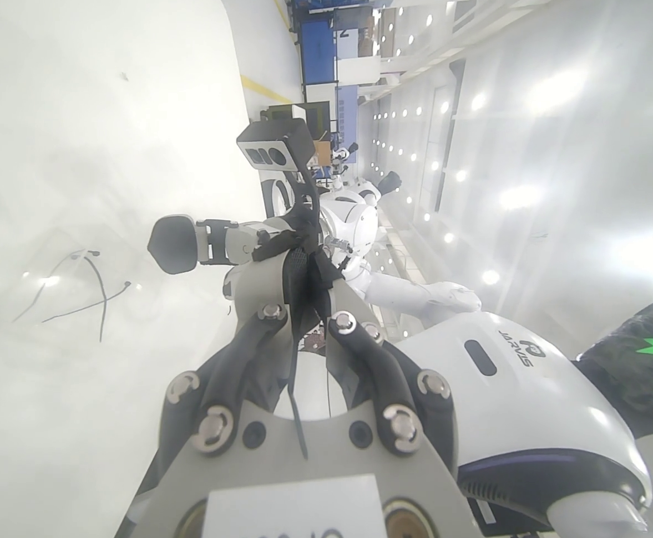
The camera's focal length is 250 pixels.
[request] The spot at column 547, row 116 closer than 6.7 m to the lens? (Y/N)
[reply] Y
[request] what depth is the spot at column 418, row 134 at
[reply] About 5.96 m
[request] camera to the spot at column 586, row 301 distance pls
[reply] About 3.53 m
